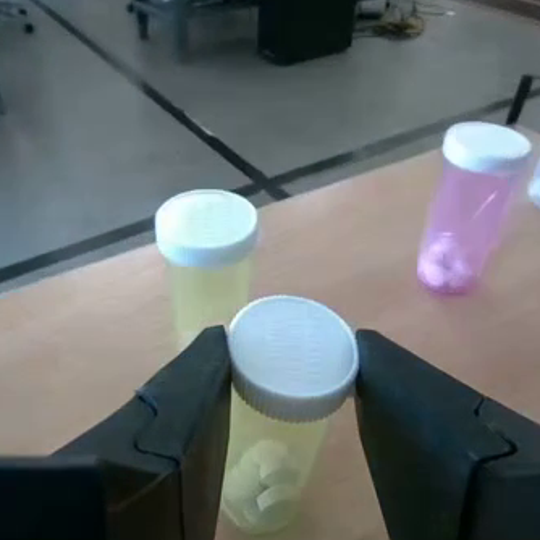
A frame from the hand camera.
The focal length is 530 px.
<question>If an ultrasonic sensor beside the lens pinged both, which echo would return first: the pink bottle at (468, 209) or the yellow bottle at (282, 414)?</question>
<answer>the yellow bottle</answer>
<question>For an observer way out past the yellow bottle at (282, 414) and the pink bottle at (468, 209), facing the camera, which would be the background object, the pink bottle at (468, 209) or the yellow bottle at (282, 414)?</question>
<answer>the yellow bottle</answer>
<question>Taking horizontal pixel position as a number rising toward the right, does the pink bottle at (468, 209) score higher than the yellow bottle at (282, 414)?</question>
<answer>yes</answer>
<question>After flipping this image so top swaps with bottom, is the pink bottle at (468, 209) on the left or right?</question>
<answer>right</answer>
